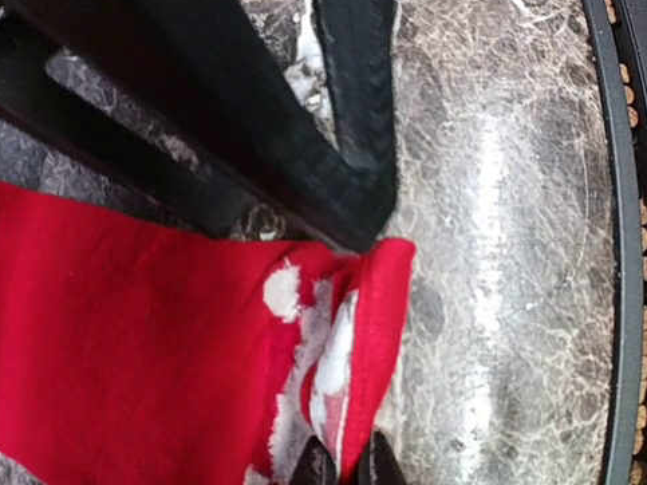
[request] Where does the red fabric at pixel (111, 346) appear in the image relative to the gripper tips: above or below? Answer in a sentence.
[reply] The red fabric at pixel (111, 346) appears above the gripper tips in the image.
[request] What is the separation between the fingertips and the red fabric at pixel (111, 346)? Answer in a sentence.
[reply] The separation between the fingertips and the red fabric at pixel (111, 346) measures 65 millimetres.
